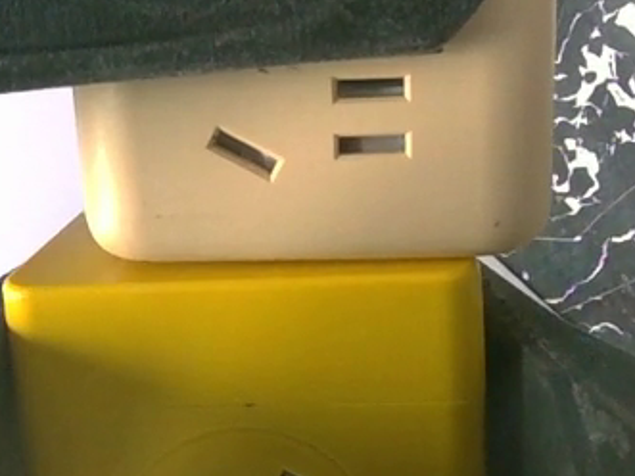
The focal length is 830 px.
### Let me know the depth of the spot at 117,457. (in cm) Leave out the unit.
10.3

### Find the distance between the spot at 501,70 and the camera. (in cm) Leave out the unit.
9.0

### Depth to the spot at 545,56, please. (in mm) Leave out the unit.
92

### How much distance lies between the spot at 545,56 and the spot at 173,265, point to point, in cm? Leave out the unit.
4.9

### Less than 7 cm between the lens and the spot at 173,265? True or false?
false

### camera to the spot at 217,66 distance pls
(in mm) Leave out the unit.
83

